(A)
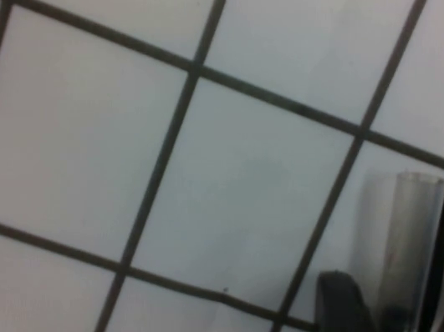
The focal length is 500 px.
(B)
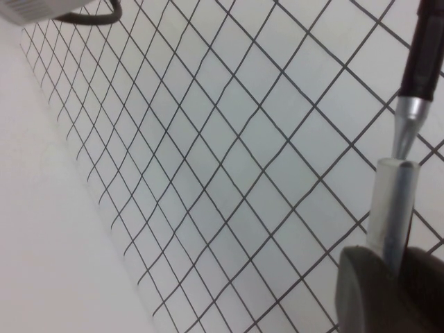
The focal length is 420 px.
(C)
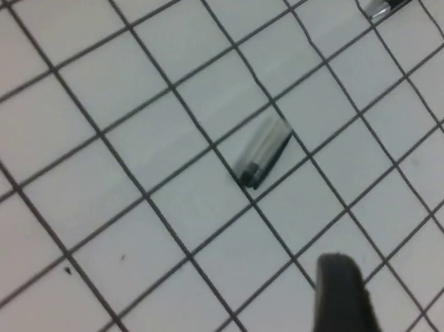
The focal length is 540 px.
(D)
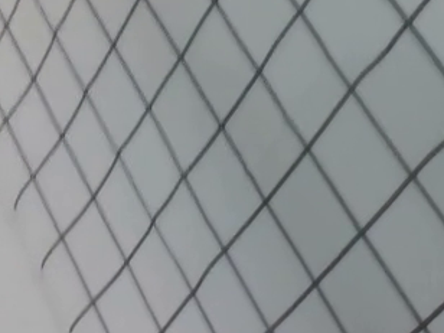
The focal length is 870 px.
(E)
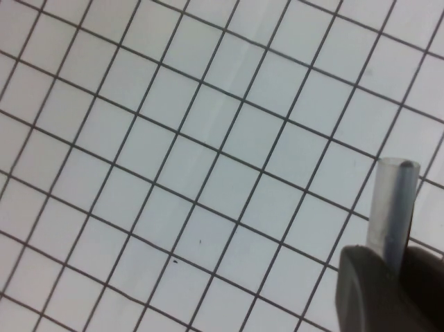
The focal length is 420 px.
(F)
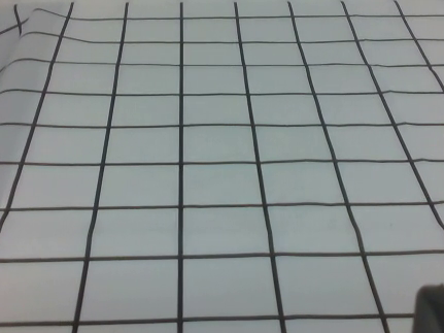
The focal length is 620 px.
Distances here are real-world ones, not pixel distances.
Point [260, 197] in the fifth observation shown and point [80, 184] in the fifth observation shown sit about 0.152 m from each other.
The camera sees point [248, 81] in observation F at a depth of 0.464 m.
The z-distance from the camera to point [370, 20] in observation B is 0.367 m.
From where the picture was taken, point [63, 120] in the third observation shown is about 0.324 m away.
